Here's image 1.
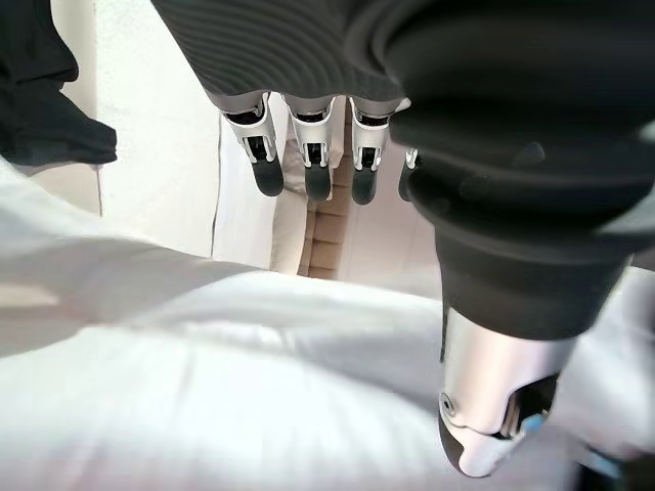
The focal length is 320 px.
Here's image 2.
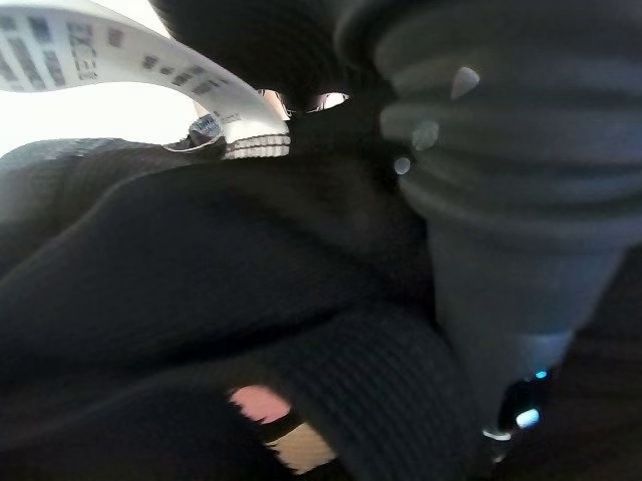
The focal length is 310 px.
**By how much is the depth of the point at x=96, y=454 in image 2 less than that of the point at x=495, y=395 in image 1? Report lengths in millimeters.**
21 mm

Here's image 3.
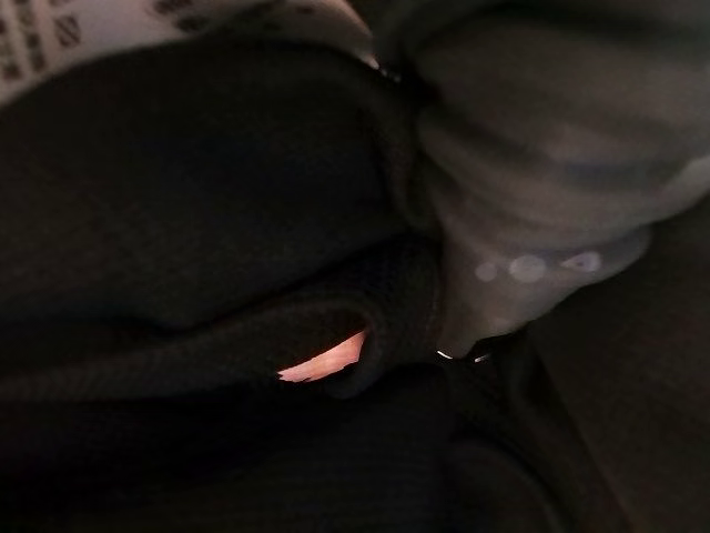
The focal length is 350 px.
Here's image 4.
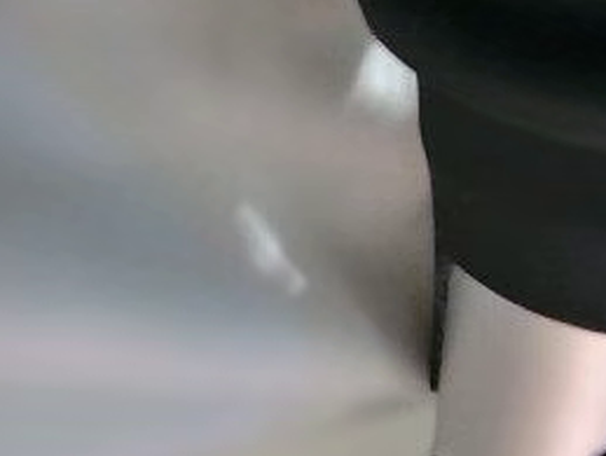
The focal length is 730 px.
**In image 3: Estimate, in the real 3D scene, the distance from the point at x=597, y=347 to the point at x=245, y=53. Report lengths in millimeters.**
93 mm

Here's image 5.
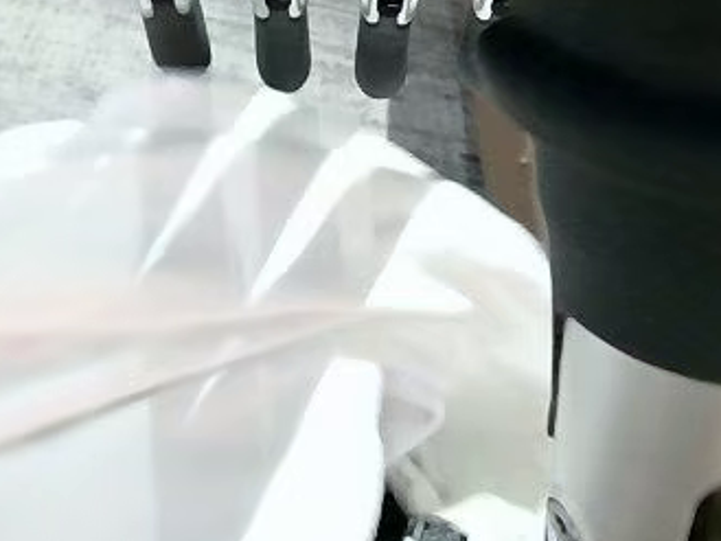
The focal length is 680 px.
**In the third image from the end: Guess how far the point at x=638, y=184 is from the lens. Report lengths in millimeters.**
60 mm

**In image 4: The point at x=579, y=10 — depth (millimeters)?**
58 mm

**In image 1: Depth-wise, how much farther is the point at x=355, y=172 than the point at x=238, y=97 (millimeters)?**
76 mm

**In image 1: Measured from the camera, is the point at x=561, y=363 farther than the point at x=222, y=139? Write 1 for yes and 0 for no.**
0

